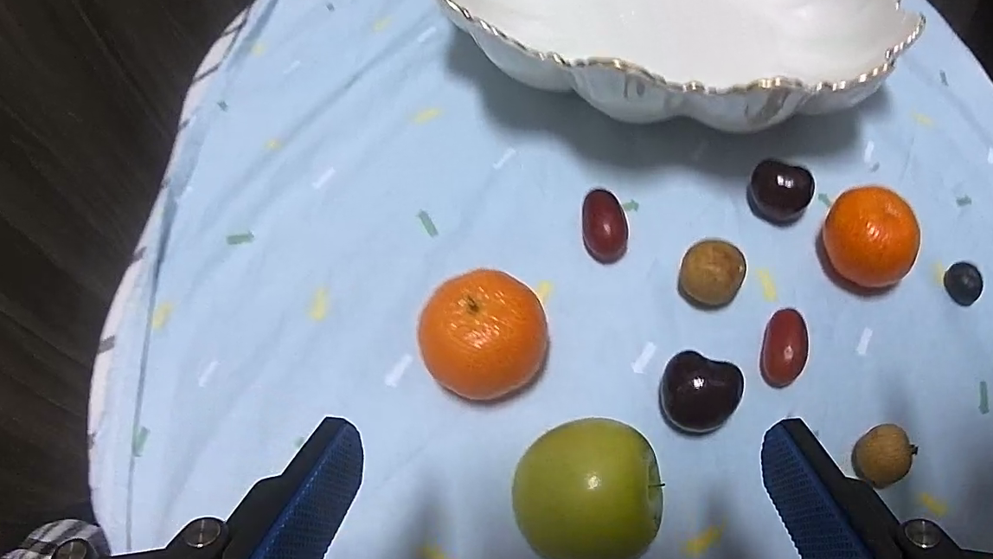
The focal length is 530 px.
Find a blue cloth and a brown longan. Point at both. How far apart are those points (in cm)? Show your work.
Blue cloth: pixel (361, 173), depth ≈ 25.3 cm
Brown longan: pixel (711, 273), depth ≈ 19.8 cm
Gap across the image ≈ 16.7 cm
Depth gap = 25.3 - 19.8 = 5.5 cm
Straight-line distance = √(gap across the image² + depth gap²) = √(16.7² + 5.5²) = 17.6 cm
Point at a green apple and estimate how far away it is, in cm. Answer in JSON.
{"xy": [586, 494], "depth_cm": 14.1}
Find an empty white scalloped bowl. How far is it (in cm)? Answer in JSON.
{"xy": [481, 35], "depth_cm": 20.9}
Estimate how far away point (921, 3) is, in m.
0.312
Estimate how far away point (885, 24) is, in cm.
23.5
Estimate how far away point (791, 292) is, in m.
0.214
